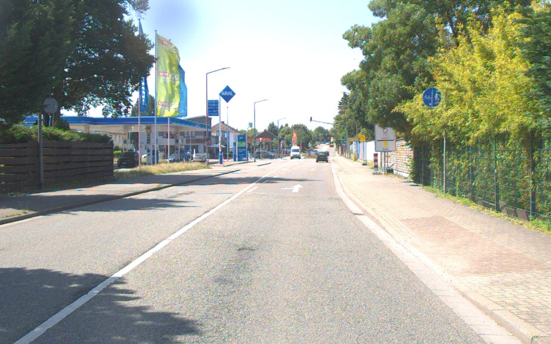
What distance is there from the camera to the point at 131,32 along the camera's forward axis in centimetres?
3497

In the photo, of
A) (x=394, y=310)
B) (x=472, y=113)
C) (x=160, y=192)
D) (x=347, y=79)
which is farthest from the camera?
(x=347, y=79)

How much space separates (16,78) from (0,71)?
7.06 feet

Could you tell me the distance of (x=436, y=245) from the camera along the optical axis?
10.6 m

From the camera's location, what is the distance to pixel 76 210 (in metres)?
17.7

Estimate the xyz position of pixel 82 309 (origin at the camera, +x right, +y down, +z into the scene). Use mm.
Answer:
(-1931, 1306, 6476)

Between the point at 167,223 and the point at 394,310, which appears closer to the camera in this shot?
the point at 394,310

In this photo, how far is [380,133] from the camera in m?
38.2

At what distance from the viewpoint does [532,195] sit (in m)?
14.1

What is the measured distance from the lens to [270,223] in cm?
1397

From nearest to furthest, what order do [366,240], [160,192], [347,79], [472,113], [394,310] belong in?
[394,310] → [366,240] → [472,113] → [160,192] → [347,79]

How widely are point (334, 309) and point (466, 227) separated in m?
6.43

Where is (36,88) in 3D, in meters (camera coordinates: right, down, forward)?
(-7.32, -2.45, 19.64)

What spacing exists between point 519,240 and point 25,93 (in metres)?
15.0

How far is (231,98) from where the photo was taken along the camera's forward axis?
77.6 meters

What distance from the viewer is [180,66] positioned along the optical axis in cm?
5178

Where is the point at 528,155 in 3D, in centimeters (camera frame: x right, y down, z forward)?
(535, -34, 1340)

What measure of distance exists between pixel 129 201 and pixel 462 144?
10752mm

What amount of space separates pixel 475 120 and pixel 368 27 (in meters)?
13.3

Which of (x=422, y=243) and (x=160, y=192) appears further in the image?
(x=160, y=192)

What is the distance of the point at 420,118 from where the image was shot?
22.9 metres

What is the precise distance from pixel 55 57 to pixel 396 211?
37.1ft

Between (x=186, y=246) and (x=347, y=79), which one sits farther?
(x=347, y=79)
